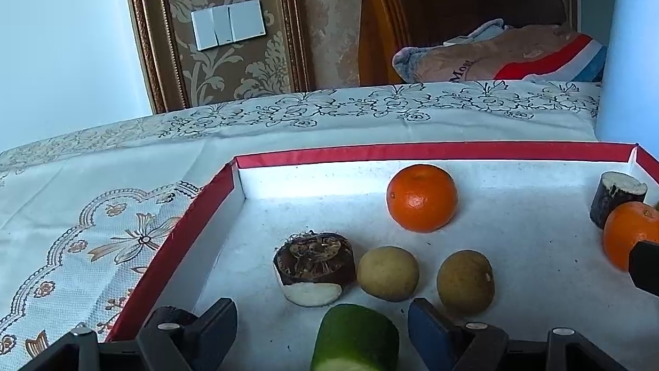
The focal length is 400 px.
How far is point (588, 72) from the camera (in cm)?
121.5
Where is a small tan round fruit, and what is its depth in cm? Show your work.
Position in the image: (387, 273)
Endpoints: (357, 268), (418, 278)
Apparent span = √((418 − 357)² + (278 − 268)²) = 62 px
True span ≈ 3.0 cm
Distance from the camera = focal length × true span / apparent span = 400 × 3.0 / 62 = 19.4 cm
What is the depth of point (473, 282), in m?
0.17
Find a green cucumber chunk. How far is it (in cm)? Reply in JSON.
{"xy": [355, 354], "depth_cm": 13.4}
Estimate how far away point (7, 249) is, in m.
0.28
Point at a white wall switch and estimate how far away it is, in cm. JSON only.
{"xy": [245, 15], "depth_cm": 83.7}
